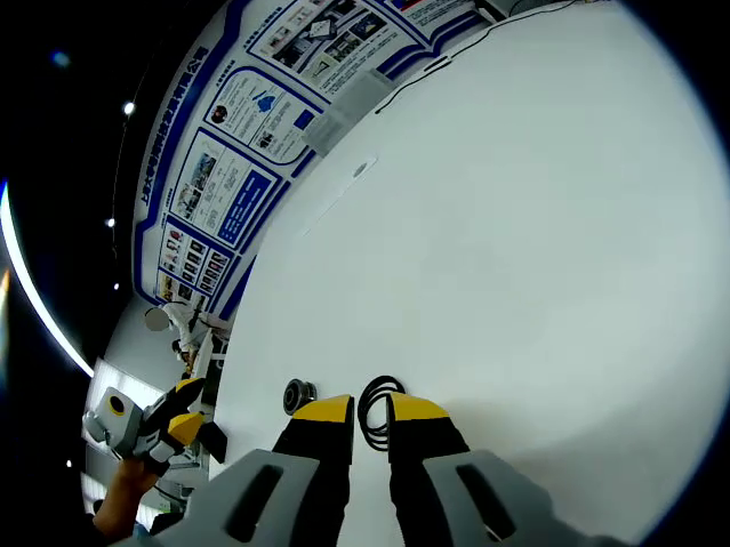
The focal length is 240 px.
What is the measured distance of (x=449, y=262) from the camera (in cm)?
17.6

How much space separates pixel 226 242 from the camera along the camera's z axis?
2511 millimetres

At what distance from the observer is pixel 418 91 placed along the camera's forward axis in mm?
504

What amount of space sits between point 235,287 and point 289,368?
3209mm

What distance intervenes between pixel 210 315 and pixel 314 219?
2083mm

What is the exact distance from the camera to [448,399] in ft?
0.402

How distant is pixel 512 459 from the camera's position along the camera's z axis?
75 mm

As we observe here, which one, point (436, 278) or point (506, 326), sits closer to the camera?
point (506, 326)

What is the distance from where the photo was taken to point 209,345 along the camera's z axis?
167.2 cm

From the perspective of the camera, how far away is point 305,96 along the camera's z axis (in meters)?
1.569

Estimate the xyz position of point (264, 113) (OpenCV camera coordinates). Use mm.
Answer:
(-867, -1381, 1615)

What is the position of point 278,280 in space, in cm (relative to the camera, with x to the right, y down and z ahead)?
(-20.2, 1.5, 53.8)

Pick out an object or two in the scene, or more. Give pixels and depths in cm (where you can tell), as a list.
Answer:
- wheel (299, 394): 20.9 cm
- rings (377, 408)

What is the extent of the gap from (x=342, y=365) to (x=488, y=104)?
1.195 feet

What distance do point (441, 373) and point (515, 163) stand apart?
0.179 metres

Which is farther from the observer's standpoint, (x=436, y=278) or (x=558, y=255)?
(x=436, y=278)

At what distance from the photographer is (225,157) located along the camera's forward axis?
1.827m
